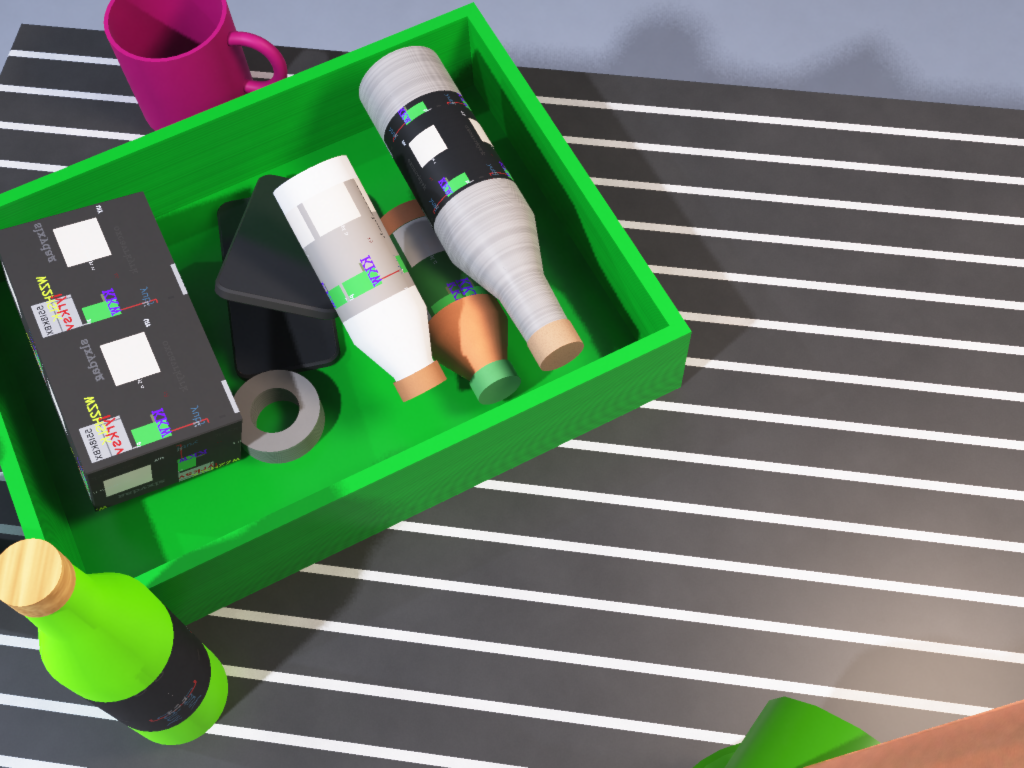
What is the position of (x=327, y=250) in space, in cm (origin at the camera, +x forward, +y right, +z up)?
(71.9, -10.8, 7.8)

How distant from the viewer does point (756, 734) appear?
601 millimetres

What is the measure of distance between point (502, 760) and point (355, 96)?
1.525ft

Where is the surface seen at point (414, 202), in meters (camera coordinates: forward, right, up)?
(0.814, -0.064, 0.120)

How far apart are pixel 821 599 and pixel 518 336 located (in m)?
0.258

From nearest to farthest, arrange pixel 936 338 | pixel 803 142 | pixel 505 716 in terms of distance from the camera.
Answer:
pixel 505 716 < pixel 936 338 < pixel 803 142

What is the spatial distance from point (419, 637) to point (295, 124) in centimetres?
37.3

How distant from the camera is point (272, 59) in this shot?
86.9 cm

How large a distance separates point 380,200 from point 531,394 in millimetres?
232

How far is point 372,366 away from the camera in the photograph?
0.822 metres

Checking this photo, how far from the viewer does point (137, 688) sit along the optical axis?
2.006 ft

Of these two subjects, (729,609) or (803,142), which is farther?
(803,142)

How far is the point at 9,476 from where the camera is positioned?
0.716 m

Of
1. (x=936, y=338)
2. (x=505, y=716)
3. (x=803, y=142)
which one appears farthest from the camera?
(x=803, y=142)

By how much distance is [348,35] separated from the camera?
2.111 m

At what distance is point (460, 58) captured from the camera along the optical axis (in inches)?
35.22

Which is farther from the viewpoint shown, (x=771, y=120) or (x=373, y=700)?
(x=771, y=120)

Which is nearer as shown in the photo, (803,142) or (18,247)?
(18,247)

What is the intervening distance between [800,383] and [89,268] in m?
0.456

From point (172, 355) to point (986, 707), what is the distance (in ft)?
1.706

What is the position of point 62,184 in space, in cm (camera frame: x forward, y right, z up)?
(81.3, -29.6, 13.2)

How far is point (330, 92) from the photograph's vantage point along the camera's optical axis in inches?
33.86

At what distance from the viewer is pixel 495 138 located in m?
0.903
